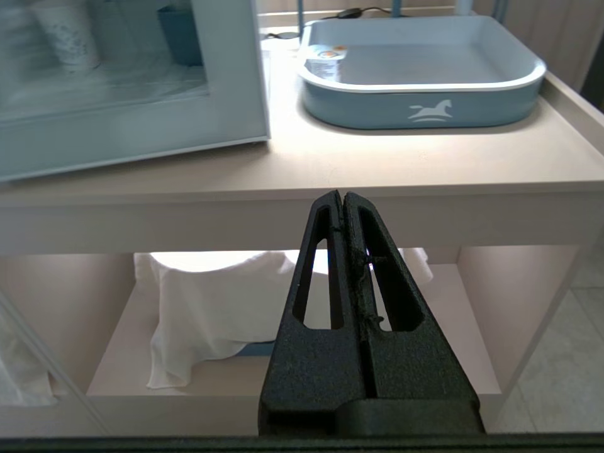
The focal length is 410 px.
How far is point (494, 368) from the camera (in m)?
0.810
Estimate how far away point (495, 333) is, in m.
0.797
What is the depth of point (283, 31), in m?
0.886
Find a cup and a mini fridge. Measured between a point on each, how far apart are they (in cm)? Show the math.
Cup: pixel (56, 21), depth: about 56.7 cm
Mini fridge: pixel (59, 85), depth: about 57.2 cm
Difference across the image: about 8.8 cm
Depth difference = 57.2 - 56.7 = 0.5 cm
Total distance = sqrt(difference across the image^2 + depth difference^2) = sqrt(8.8^2 + 0.5^2) = 8.8 cm
